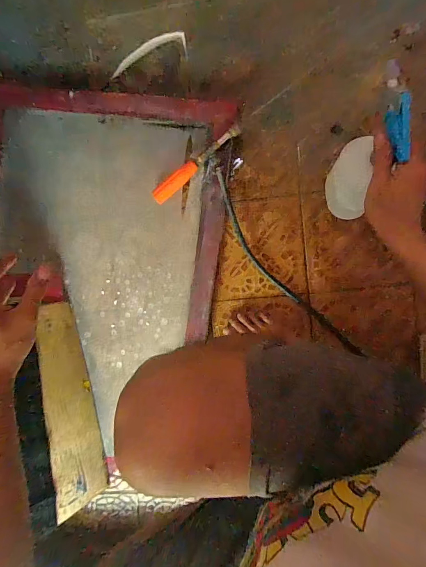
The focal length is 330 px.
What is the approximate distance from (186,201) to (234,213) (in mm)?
97

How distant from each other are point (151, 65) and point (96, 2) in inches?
6.61

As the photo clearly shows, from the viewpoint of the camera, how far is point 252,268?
25.84 inches

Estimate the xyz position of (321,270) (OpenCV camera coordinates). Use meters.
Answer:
(0.214, -0.026, 0.650)

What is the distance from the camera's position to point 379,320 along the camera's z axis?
2.081 ft

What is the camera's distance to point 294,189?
2.124ft

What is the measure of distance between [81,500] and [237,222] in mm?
610

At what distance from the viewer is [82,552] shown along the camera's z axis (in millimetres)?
634

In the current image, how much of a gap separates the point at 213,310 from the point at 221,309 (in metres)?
0.016

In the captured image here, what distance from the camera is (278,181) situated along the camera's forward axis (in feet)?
2.133

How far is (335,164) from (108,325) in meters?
0.539

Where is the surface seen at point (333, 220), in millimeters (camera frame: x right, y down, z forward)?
(234, -122, 635)

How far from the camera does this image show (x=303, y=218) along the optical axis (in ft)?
2.121

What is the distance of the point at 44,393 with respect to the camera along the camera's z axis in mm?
591

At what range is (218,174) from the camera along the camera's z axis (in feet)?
2.044

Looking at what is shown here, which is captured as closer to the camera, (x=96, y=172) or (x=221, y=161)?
(x=221, y=161)

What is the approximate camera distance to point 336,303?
653 millimetres

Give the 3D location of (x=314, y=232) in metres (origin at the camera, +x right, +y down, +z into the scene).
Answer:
(0.200, -0.101, 0.644)

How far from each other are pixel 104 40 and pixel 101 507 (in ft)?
3.198
